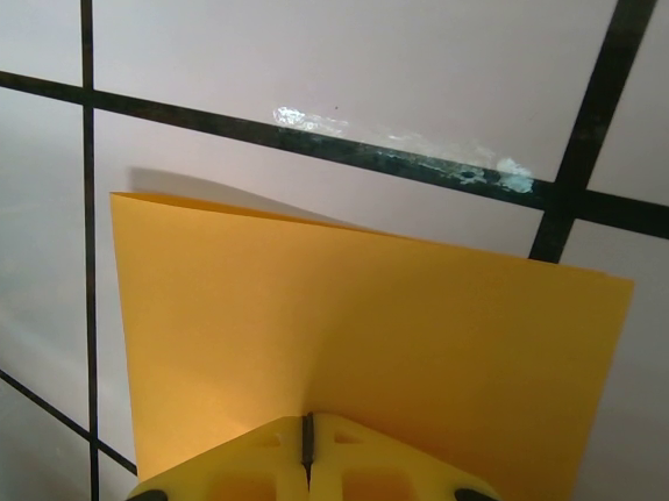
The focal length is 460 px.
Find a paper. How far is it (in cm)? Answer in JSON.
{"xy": [470, 355], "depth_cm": 7.4}
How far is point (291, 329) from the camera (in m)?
0.088
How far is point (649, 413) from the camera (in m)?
0.063
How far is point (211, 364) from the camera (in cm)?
10.0
